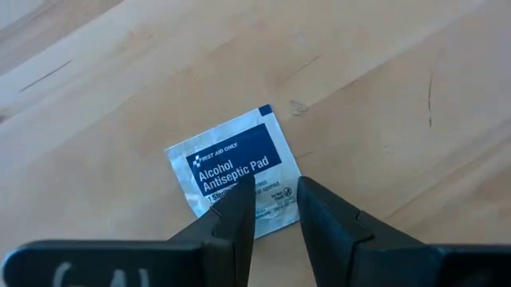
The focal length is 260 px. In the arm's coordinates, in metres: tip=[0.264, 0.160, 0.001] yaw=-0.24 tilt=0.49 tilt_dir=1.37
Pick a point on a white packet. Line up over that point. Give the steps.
White packet: pixel (242, 148)
Spot straight below the gripper: (279, 190)
Error right in the picture ~ -0.018 m
Error up in the picture ~ 0.020 m
Picture right, in the arm's axes = (cos(yaw), sin(yaw)) = (cos(-0.24), sin(-0.24)) = (0.971, -0.238)
Picture up, in the arm's axes = (-sin(yaw), cos(yaw)) = (0.238, 0.971)
Move = error right * picture right + error up * picture up = -0.018 * (0.971, -0.238) + 0.020 * (0.238, 0.971) = (-0.013, 0.024) m
New position = tip + move = (0.264, 0.160) + (-0.013, 0.024) = (0.251, 0.184) m
Length of the move = sqrt((-0.013)**2 + 0.024**2) = 0.027 m
Lined up already (within 0.02 m)? 0.027 >= 0.02, so no
